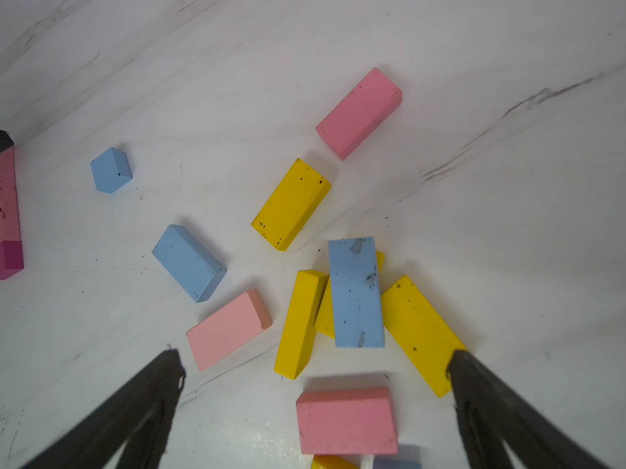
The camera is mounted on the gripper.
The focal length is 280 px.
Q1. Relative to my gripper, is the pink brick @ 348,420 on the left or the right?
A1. right

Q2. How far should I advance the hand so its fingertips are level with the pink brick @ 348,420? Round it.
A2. 0.04 metres

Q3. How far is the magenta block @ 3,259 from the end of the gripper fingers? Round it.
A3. 0.37 metres

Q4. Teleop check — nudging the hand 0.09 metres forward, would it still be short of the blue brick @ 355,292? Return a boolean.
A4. false

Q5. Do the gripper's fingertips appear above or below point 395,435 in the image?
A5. above

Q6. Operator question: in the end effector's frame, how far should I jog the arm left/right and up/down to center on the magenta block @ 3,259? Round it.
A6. left: 0.32 metres / down: 0.08 metres

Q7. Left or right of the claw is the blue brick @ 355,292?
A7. right

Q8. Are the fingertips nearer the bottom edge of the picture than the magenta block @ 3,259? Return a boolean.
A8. true

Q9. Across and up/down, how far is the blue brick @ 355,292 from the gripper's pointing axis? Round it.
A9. right: 0.03 metres / down: 0.03 metres

